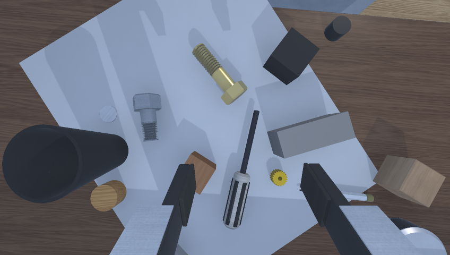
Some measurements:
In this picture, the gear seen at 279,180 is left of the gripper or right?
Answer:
right
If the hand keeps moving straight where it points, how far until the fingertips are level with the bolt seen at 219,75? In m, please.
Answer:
0.138 m
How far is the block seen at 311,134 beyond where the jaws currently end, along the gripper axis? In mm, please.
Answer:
93 mm
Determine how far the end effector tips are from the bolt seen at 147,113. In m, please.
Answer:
0.163 m
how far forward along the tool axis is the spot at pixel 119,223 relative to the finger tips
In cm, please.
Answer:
7.7 cm
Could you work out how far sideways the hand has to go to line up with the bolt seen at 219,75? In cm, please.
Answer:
2.7 cm to the left
